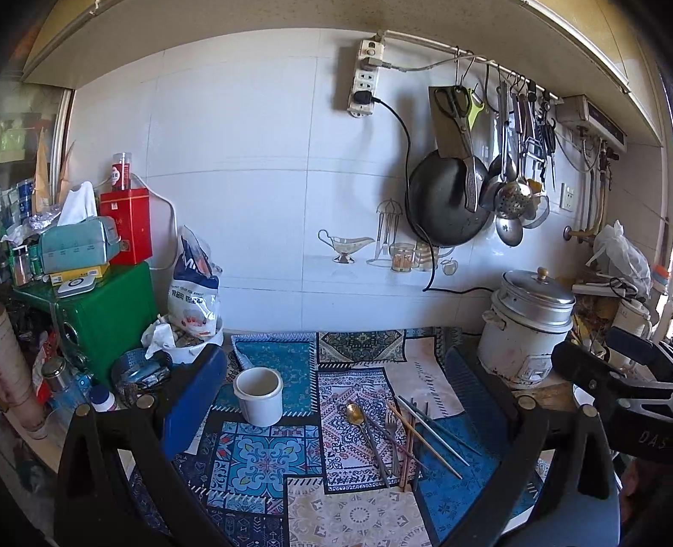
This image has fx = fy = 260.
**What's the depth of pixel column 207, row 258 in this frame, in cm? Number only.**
51.5

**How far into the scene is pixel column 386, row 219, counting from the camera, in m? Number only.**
0.607

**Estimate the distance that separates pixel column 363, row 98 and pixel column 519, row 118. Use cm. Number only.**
39.3

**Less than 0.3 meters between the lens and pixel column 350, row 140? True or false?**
False

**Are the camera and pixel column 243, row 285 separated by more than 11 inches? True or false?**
True

